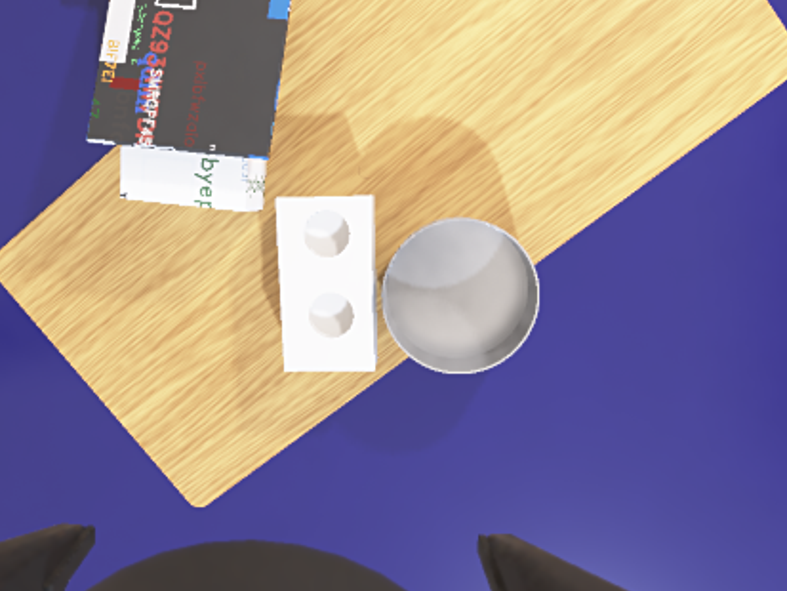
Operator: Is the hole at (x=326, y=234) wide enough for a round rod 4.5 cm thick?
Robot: no
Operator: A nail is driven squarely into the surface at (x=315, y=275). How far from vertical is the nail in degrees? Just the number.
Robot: 0
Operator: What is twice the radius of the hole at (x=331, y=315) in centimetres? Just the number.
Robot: 2.5
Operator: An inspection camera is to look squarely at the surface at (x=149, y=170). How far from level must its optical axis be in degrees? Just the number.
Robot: 90
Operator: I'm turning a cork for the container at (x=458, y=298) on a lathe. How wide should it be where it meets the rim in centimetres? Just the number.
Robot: 8.1
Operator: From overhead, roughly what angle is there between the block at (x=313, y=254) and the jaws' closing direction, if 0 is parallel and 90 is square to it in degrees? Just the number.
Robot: 86
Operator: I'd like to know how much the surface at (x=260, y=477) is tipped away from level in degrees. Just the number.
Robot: 2
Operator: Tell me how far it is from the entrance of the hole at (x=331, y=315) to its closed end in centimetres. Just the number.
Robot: 0.8
